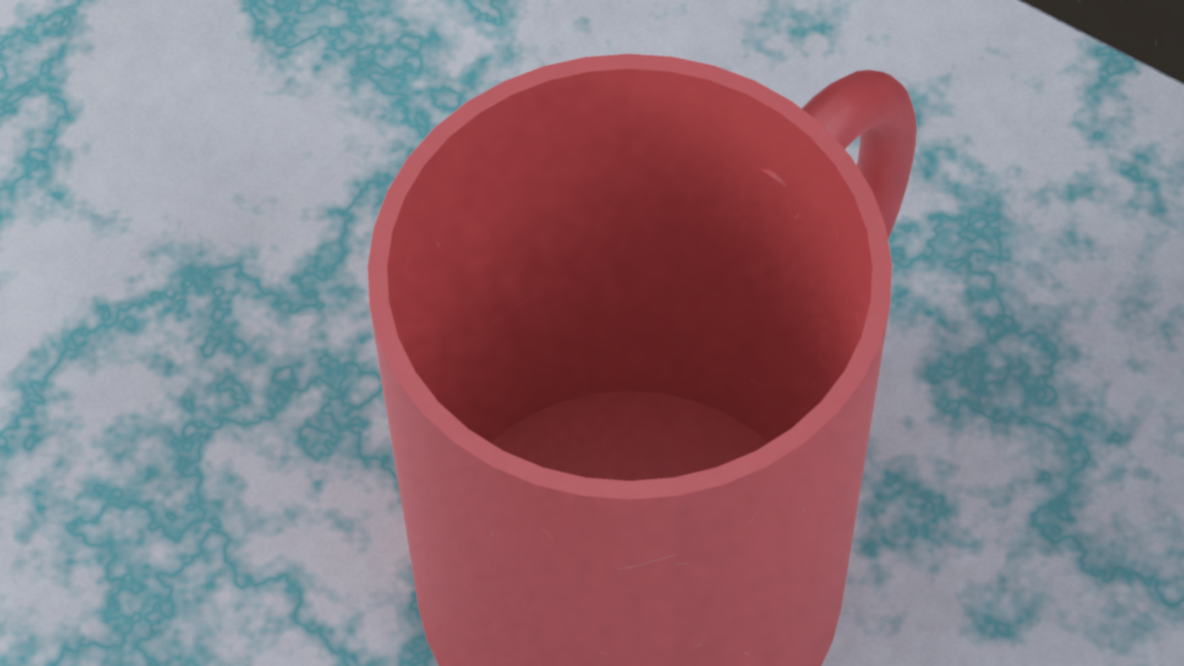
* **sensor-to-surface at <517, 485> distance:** 39.4 cm
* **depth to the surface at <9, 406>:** 52.4 cm
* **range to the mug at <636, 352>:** 50.6 cm
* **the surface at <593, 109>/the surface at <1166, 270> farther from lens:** the surface at <1166, 270>
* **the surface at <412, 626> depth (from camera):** 49.9 cm
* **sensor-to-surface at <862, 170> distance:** 48.1 cm
